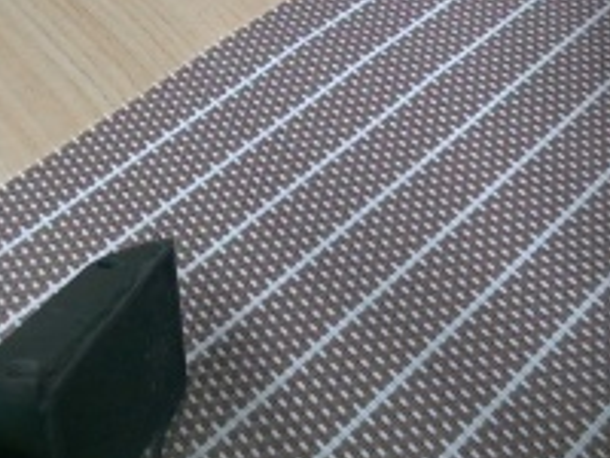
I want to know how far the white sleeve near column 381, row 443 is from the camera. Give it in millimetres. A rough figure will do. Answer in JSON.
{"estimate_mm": null}
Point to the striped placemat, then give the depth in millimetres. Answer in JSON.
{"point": [385, 282], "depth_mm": 110}
